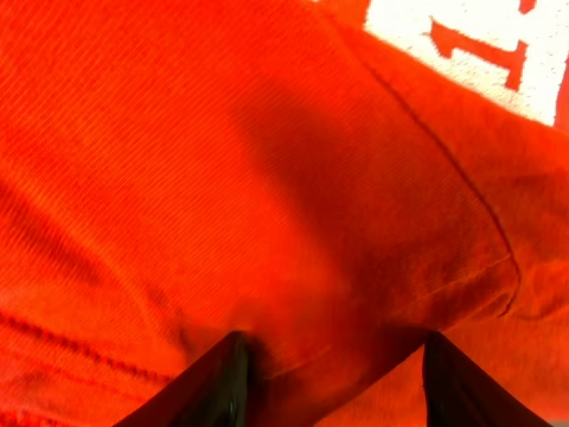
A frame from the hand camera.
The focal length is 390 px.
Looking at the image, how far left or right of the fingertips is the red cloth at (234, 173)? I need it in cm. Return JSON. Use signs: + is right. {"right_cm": -2.3}
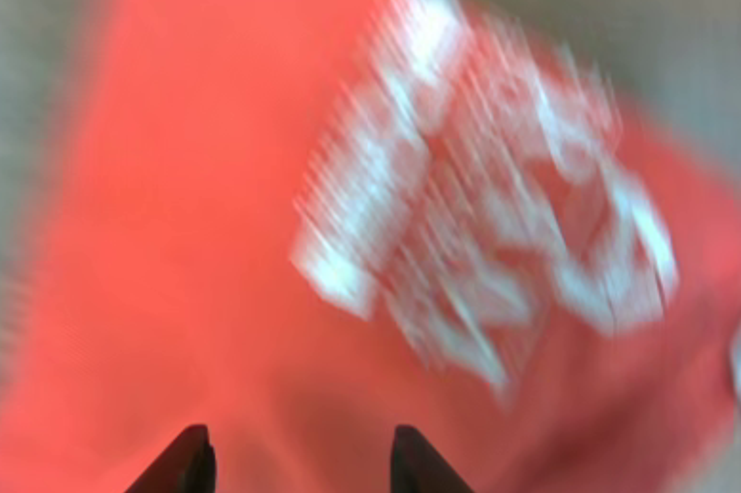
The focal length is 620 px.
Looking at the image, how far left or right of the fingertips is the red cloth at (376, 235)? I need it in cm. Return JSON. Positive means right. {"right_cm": 2.3}
